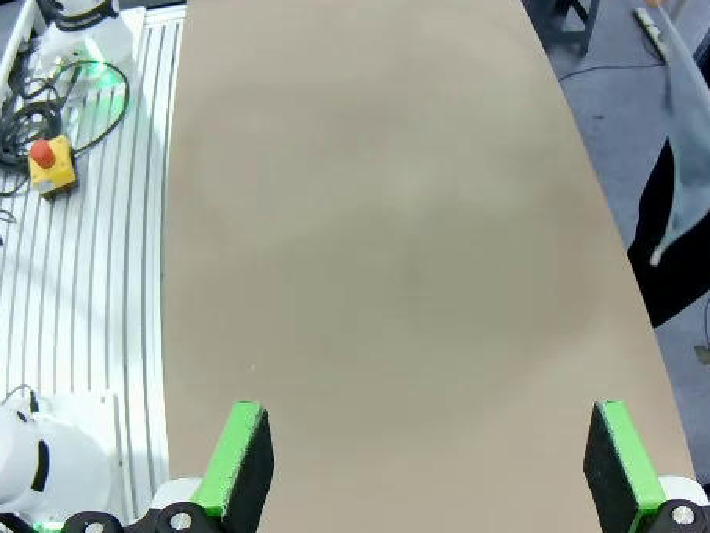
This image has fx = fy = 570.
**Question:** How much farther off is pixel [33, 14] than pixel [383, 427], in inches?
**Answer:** ~18.3 inches

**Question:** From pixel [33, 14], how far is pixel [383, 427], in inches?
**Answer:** ~46.2 inches

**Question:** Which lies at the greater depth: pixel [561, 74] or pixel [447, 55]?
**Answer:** pixel [561, 74]

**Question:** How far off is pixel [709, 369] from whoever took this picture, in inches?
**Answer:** ~60.6 inches

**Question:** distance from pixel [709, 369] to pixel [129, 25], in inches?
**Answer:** ~73.5 inches

